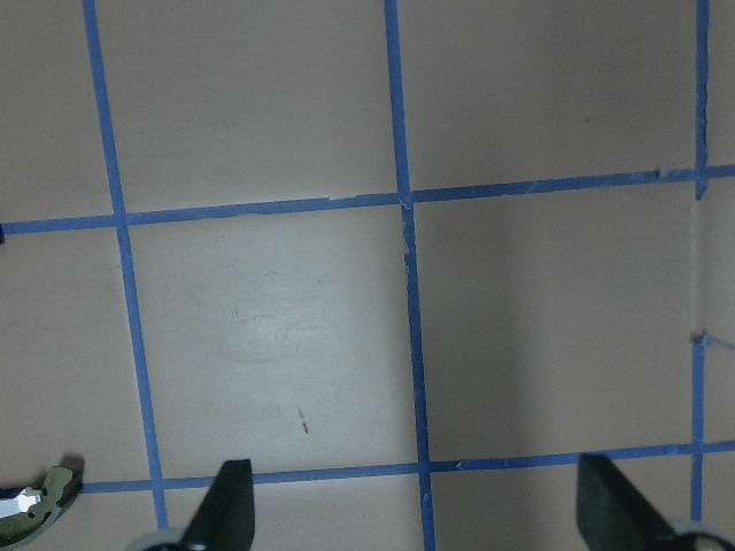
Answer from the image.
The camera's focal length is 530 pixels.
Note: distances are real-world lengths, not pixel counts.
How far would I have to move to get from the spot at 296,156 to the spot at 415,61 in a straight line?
12.2 cm
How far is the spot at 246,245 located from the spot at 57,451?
25.9 cm
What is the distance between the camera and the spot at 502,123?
43.3 cm
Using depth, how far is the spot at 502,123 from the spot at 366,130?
11.0 cm
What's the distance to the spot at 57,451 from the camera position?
48.1 cm
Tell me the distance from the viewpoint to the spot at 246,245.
45.1 cm
